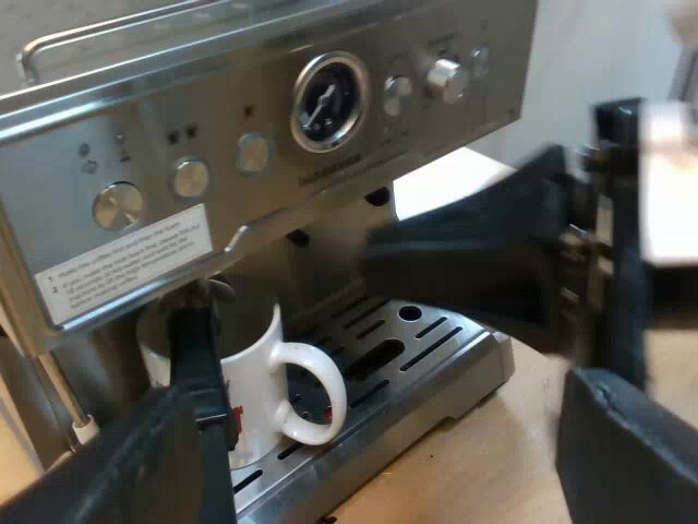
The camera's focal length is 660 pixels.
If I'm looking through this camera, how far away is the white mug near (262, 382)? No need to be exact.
15 in.
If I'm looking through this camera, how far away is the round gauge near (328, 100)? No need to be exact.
12 in.
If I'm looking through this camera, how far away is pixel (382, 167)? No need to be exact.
13 in.
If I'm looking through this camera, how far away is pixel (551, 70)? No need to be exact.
57 in.
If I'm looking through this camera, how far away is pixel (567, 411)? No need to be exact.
5 in.
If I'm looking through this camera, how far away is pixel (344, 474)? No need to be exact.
17 in.
